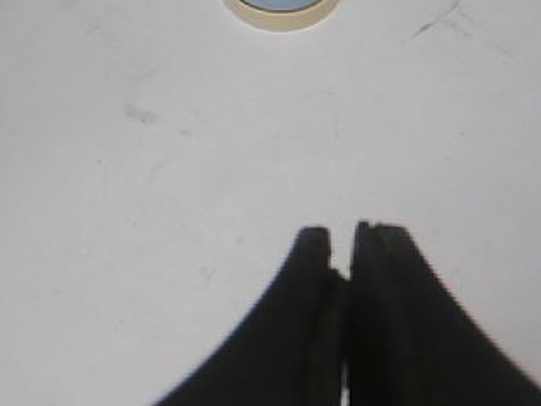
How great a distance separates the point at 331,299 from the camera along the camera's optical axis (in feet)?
0.345

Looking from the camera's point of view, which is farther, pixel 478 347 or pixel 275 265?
pixel 275 265

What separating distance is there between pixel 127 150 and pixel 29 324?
84mm

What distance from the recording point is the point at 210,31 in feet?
1.362

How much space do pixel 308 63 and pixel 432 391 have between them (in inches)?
13.39

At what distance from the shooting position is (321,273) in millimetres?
108

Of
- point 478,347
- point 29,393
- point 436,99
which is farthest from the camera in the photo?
point 436,99

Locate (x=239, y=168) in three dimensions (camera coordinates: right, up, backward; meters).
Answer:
(-0.014, 0.016, -0.384)

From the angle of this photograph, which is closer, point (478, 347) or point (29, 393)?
point (478, 347)

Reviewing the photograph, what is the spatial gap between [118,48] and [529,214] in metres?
0.211

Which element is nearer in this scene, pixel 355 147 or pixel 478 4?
pixel 355 147

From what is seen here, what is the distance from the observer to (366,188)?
37.8 cm

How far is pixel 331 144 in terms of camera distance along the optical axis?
1.274 ft

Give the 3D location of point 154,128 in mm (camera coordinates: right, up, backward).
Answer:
(-53, 34, -393)

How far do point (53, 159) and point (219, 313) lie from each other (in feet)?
0.341

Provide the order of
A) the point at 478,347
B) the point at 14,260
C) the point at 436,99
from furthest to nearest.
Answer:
the point at 436,99 → the point at 14,260 → the point at 478,347

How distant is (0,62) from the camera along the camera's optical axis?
409 mm

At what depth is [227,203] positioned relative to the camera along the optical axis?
376mm

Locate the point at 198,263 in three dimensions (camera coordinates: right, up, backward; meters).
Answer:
(-0.030, -0.025, -0.365)

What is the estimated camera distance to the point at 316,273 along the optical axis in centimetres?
10.8

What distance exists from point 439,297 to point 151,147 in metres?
0.301

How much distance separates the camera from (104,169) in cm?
38.4
